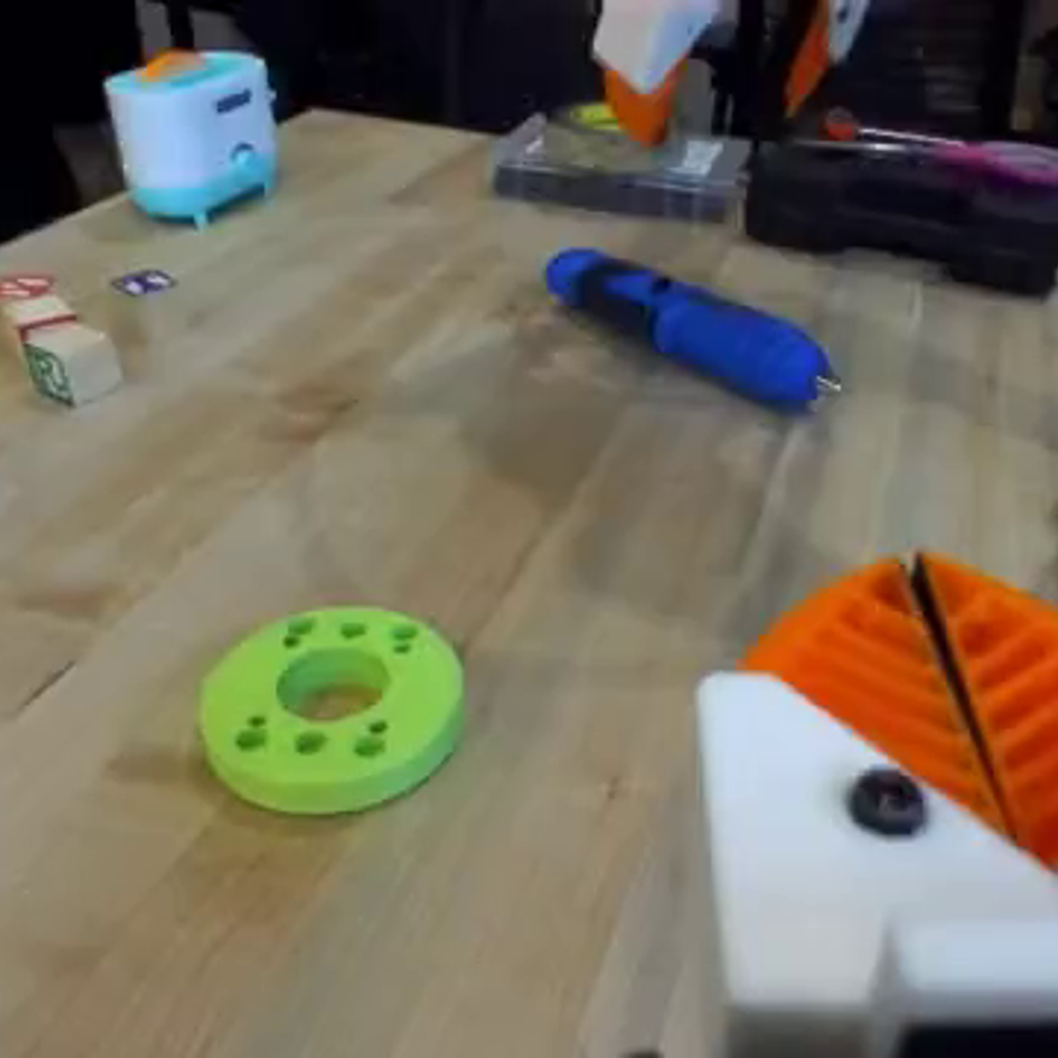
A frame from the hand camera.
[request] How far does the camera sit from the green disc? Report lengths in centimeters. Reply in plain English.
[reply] The camera is 39.5 centimeters from the green disc.
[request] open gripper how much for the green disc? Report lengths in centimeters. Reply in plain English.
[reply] Maybe 8.6 centimeters.
